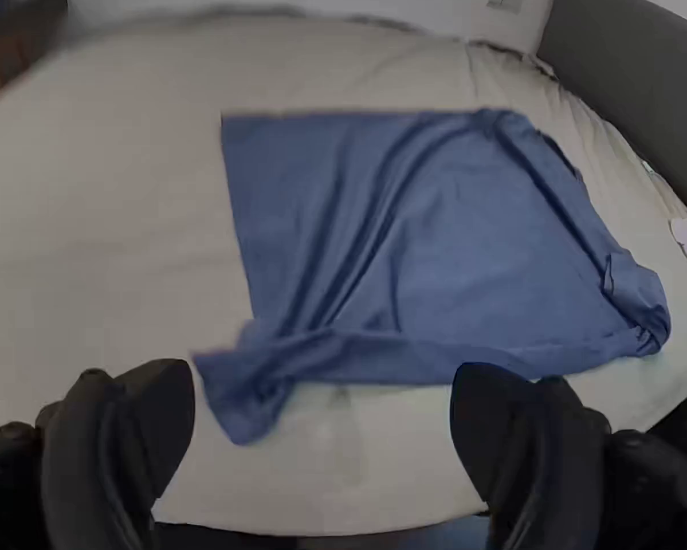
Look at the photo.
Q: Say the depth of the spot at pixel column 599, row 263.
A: I'd say 0.380 m.
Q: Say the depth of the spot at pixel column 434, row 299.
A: I'd say 0.308 m.
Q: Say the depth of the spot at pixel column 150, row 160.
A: I'd say 0.350 m.
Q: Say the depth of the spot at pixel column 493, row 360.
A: I'd say 0.274 m.
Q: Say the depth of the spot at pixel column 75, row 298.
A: I'd say 0.235 m.
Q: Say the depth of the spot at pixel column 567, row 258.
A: I'd say 0.381 m.
